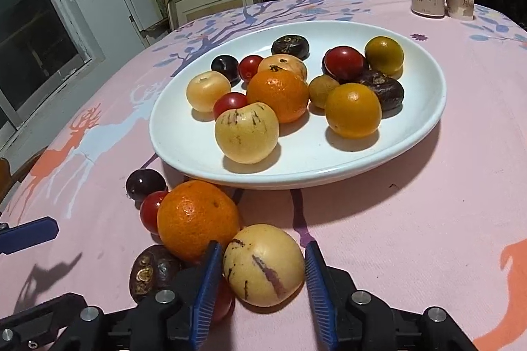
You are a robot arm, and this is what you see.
Before I pick it up, is the pale striped melon wider than 2 inches?
Answer: no
What's the distance to the white plate from the camera position, in inches?
Answer: 5 inches
